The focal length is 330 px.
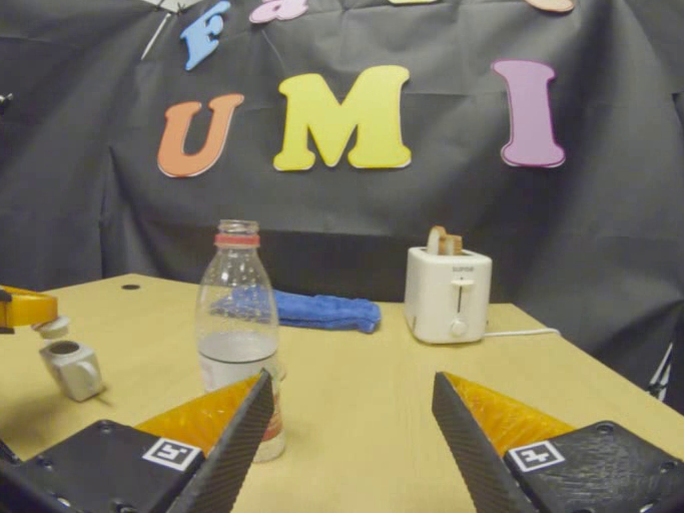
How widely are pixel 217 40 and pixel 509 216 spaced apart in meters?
1.159

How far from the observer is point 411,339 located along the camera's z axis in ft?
1.689

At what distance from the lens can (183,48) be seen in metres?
0.899

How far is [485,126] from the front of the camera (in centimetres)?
57.7

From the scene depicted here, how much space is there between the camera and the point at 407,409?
11.99 inches

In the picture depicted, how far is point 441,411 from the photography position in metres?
0.127

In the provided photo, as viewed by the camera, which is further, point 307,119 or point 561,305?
point 307,119

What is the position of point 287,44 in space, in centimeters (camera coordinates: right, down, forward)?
(-17.3, -71.0, 75.7)

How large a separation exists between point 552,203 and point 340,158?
1.570ft

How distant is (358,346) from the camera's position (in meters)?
0.489

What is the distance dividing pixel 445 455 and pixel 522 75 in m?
0.778

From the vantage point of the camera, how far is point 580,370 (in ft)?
1.071

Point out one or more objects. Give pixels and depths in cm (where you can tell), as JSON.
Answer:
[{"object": "wooden table", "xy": [367, 429], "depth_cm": 26.9}, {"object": "water bottle", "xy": [238, 319]}, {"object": "lid", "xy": [53, 328]}, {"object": "open teapot", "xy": [71, 368]}]

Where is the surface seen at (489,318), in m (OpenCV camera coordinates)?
(0.288, 0.142, 0.580)

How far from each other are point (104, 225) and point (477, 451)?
4.236ft

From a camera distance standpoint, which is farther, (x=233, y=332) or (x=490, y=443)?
(x=233, y=332)

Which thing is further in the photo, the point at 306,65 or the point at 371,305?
the point at 306,65

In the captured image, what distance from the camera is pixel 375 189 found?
67.8 cm
